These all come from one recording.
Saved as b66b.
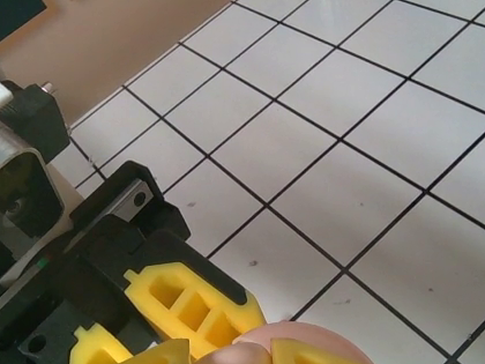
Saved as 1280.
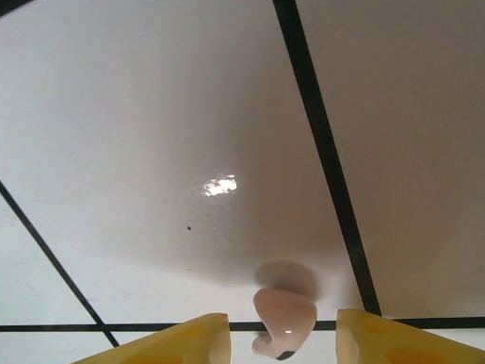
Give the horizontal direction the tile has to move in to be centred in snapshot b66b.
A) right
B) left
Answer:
B
